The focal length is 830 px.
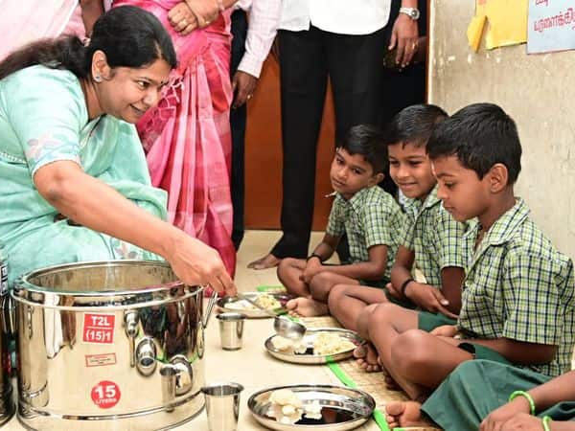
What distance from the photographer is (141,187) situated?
2.16m

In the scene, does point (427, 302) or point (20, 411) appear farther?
point (427, 302)

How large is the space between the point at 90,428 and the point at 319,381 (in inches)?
23.4

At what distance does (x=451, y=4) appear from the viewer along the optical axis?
3.00m

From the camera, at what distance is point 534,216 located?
2.43 metres

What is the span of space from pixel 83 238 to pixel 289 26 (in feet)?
4.59

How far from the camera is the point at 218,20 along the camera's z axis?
2.89 m

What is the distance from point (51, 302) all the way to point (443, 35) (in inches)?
78.9

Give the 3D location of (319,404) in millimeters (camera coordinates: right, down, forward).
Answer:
(69, 407, 1791)

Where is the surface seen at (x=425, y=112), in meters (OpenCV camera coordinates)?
(0.40, -0.29, 2.37)

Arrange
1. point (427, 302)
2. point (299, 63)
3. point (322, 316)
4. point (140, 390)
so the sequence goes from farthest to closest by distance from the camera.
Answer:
point (299, 63) → point (322, 316) → point (427, 302) → point (140, 390)

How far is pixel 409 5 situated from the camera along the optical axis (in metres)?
3.03

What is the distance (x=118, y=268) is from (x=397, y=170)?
0.90 m

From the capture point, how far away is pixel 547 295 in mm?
1628

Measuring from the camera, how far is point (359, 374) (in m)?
2.04

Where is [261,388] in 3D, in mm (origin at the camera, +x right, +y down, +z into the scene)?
(-62, 410, 1978)

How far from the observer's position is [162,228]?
5.16ft

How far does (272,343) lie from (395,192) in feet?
4.59

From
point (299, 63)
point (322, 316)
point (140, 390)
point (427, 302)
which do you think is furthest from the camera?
point (299, 63)

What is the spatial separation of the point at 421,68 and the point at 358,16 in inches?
18.5

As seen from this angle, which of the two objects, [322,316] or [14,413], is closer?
[14,413]

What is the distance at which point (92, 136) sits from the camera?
6.85 feet

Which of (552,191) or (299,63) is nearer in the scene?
(552,191)
